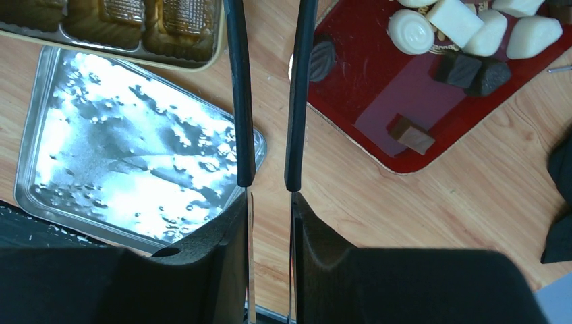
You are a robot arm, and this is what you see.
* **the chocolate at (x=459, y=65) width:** 2.9 centimeters.
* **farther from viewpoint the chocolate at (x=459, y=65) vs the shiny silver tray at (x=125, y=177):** The shiny silver tray.
